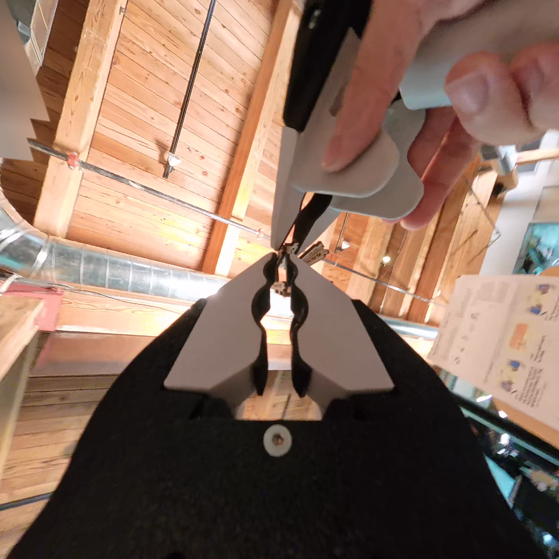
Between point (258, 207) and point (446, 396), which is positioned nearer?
point (446, 396)

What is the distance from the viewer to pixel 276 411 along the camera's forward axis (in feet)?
11.95

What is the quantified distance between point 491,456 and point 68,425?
4.13 m

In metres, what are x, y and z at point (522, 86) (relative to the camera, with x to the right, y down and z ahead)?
(0.074, -0.059, 0.072)

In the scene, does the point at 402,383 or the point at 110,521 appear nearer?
the point at 110,521

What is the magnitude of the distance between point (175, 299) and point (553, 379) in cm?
178.4

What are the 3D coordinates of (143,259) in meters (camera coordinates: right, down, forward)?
(-0.917, -0.133, 1.586)

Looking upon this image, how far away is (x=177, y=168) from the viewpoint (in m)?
2.21

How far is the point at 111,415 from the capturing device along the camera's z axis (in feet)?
0.19

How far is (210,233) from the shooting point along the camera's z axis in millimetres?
2522

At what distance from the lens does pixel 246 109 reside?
2456 millimetres

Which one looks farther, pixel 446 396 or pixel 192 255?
pixel 192 255

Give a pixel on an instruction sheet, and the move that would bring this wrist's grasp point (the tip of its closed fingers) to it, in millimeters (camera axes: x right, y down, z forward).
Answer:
(499,341), offset (519, 162, 402)

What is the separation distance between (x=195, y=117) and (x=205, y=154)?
0.31 metres

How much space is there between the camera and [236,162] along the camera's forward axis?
2.39m

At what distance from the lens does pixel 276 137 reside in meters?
2.71

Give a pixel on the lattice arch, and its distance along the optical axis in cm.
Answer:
(314,254), 15.3 cm

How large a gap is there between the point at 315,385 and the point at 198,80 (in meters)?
2.90

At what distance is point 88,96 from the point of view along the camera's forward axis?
1.51 metres
